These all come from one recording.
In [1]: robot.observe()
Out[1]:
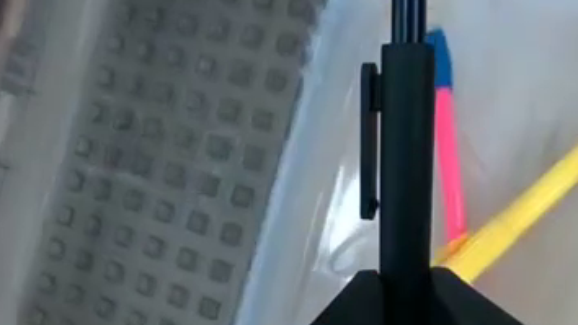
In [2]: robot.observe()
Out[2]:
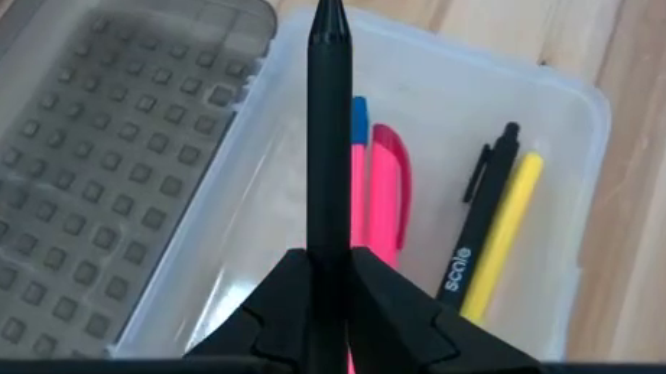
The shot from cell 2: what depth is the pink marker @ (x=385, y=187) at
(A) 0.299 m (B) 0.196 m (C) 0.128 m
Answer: B
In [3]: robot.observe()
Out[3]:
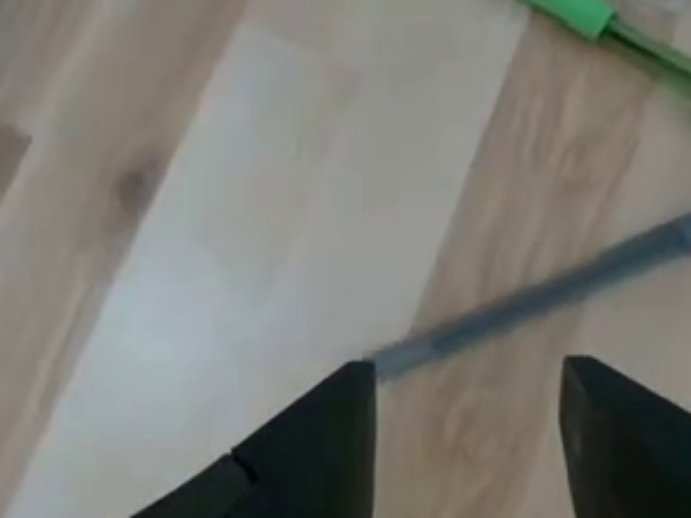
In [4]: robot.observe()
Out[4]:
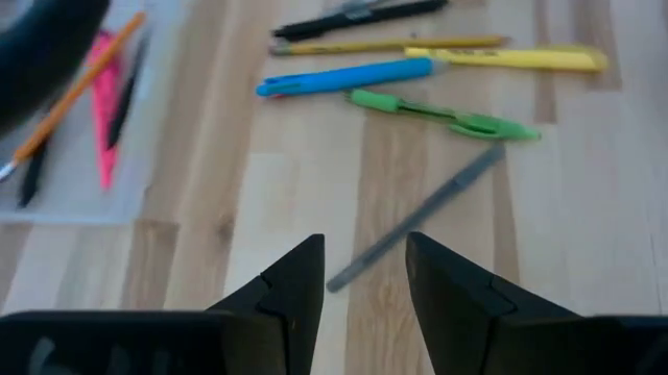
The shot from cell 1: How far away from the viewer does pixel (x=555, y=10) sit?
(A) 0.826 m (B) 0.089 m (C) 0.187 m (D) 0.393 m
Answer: C
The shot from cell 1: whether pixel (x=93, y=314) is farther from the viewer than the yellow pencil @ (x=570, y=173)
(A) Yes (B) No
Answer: A
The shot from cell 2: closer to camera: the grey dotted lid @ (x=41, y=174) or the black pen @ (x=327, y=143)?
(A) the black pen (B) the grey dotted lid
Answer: A
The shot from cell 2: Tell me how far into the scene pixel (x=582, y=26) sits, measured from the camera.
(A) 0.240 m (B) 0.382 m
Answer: A
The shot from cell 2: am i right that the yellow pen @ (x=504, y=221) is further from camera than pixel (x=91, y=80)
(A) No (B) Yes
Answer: A
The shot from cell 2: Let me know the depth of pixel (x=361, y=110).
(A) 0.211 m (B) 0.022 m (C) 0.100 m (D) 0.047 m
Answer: A
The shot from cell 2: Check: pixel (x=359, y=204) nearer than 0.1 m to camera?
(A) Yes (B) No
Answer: B
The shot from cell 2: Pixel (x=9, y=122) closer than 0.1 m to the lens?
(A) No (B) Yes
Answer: A
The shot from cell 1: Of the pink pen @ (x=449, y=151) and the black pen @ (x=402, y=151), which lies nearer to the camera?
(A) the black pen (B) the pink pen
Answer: A
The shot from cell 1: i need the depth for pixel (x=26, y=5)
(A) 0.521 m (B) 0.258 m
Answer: B
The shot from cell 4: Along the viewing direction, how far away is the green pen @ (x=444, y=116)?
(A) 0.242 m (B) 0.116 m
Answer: A
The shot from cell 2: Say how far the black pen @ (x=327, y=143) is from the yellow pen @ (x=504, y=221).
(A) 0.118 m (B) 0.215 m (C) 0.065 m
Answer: A
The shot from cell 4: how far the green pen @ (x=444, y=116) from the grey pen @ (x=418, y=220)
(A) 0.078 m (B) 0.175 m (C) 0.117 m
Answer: A
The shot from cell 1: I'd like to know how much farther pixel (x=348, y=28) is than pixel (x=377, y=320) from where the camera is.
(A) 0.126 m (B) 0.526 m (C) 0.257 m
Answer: A
